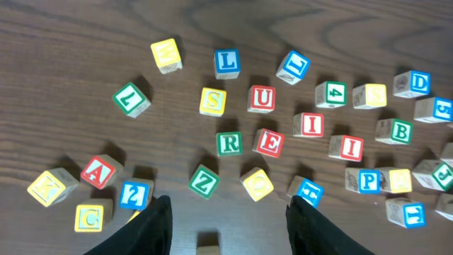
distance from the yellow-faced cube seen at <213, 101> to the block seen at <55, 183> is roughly 204 mm
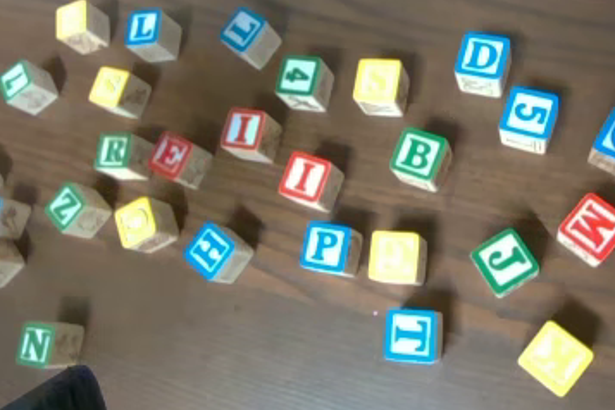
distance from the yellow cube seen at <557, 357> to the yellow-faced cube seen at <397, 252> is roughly 109 mm
